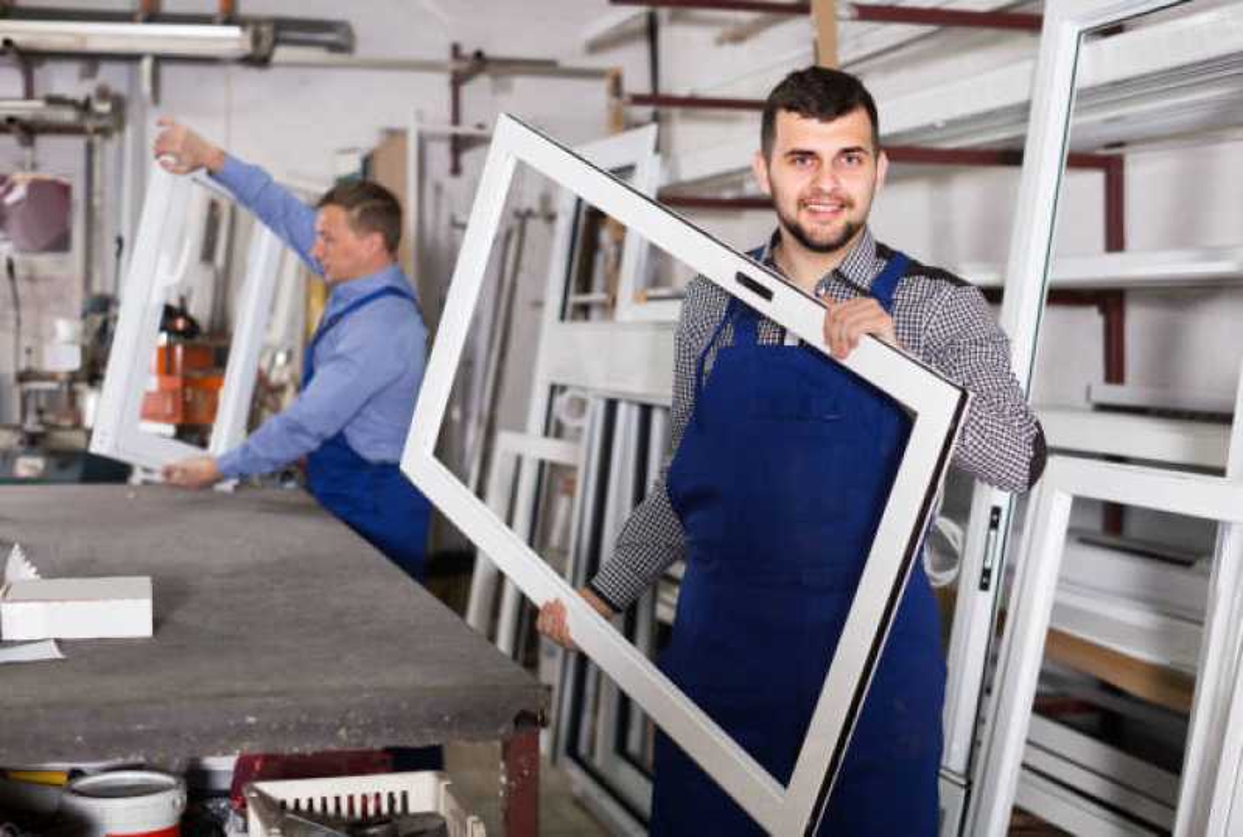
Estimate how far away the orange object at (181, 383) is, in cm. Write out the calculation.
Edge pixels: (180, 339), (180, 426)
Actual size ≈ 26.3 cm
Size in pixels = 426 - 339 = 87 px
Focal length ≈ 1440 px
Distance = focal length * actual size / size in pixels = 1440 * 26.3 / 87 = 435.3 cm
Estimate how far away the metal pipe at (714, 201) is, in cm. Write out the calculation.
Edge pixels: (659, 201), (772, 203)
Actual size ≈ 32.5 cm
Size in pixels = sqrt((772 - 659)^2 + (203 - 201)^2) = 113 px
Distance = focal length * actual size / size in pixels = 1440 * 32.5 / 113 = 414.2 cm
